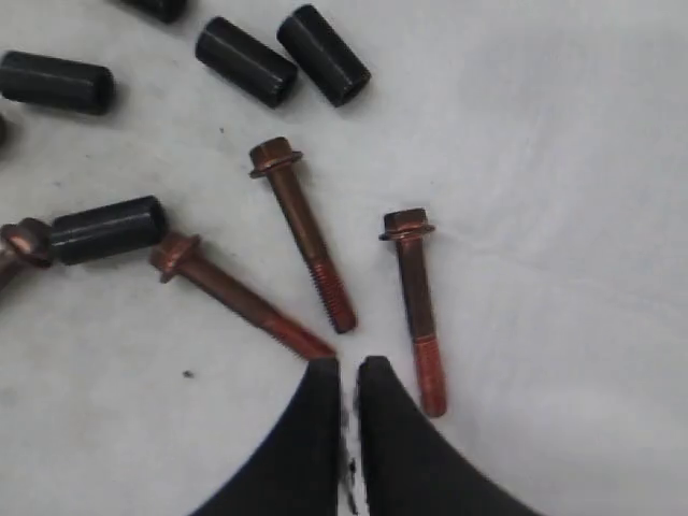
- the sleeve width: 0.017 metres.
